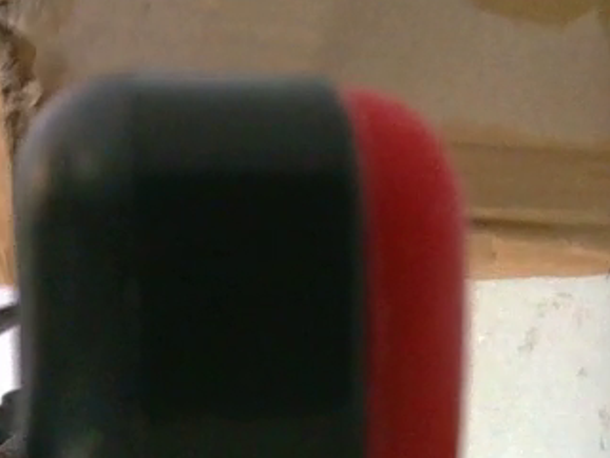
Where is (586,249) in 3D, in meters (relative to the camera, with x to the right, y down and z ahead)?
(0.089, 0.007, 0.273)

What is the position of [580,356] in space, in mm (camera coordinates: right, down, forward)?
(97, 46, 303)

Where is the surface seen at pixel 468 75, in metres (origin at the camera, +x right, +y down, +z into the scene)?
(0.049, -0.047, 0.255)

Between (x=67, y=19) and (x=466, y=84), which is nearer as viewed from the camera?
(x=67, y=19)

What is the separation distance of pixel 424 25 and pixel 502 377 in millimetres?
157

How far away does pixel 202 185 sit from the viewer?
0.172 ft

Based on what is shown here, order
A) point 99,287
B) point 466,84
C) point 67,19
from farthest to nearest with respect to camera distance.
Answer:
point 466,84 > point 67,19 > point 99,287

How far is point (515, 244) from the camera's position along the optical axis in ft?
0.871

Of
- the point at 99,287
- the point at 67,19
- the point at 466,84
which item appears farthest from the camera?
the point at 466,84

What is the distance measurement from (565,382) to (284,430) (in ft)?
0.906

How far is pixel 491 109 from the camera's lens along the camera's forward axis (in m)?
0.257

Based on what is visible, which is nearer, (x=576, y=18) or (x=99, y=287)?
(x=99, y=287)

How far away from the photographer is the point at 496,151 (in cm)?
25.8

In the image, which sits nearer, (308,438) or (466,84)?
(308,438)

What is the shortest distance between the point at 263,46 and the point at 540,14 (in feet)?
0.311

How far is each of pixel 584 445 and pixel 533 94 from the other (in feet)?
0.619

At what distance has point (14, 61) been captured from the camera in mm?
200

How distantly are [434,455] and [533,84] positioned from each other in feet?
0.730

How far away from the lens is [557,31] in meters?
0.267

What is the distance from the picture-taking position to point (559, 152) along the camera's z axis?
265 millimetres

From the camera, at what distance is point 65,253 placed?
53 mm

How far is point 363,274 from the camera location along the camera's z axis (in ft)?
0.178
